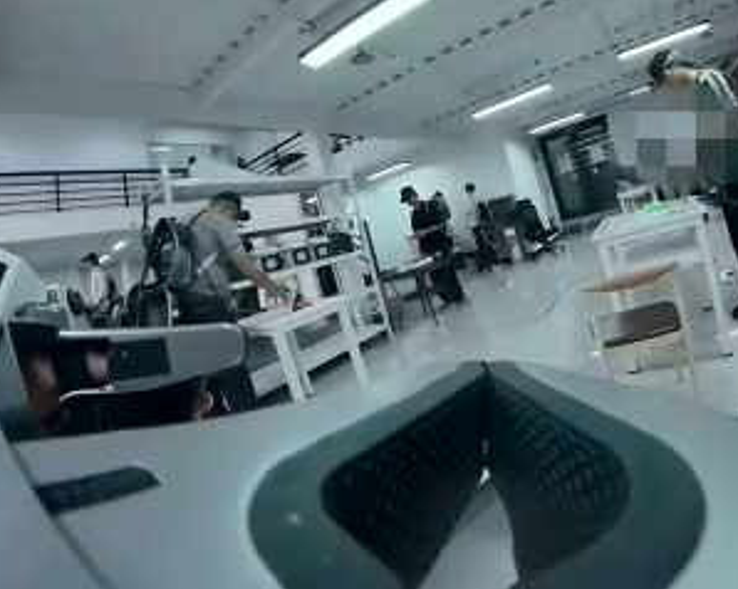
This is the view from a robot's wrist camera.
Operator: What's the camera's distance to the surface at column 147, row 38? Answer in a sentence.
Robot: It's about 245 centimetres away.
Operator: How far does the surface at column 318, row 70 lie from the point of view of this shot? Tell me briefly.
Robot: Looks like 353 centimetres.
Operator: camera to the surface at column 555, row 285 distance pls
Tell me briefly.
Robot: Looks like 397 centimetres.
Operator: How far into the scene is the surface at column 580, row 137, counting from the camera? Tell me briefly.
Robot: 403 centimetres.
